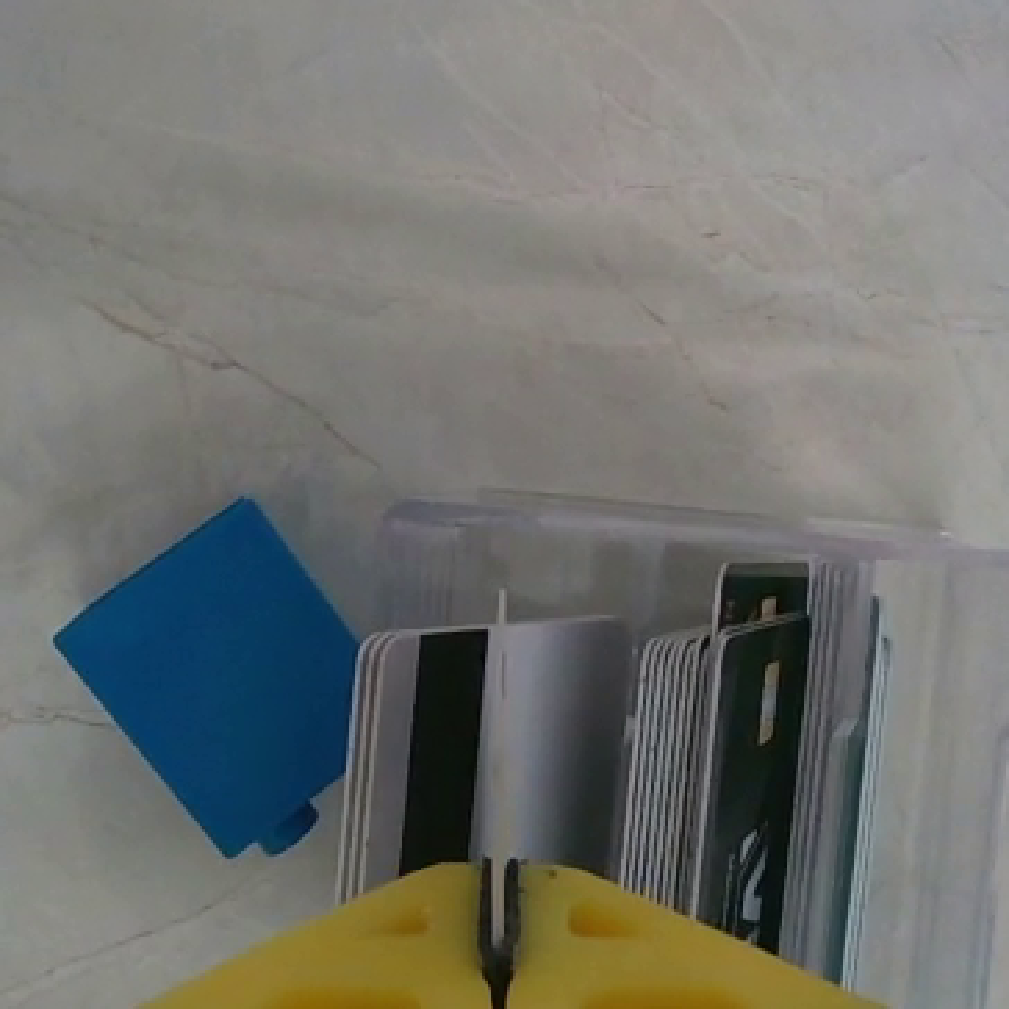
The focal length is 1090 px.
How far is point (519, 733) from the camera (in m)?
0.129
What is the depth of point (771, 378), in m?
0.195
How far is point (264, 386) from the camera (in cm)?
17.6
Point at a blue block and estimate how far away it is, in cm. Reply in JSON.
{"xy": [217, 655], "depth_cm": 14.5}
